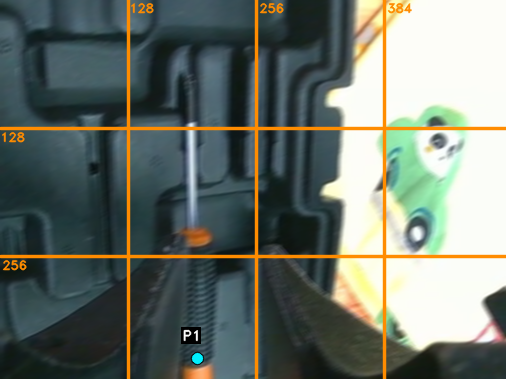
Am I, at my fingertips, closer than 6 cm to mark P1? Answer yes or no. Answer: yes
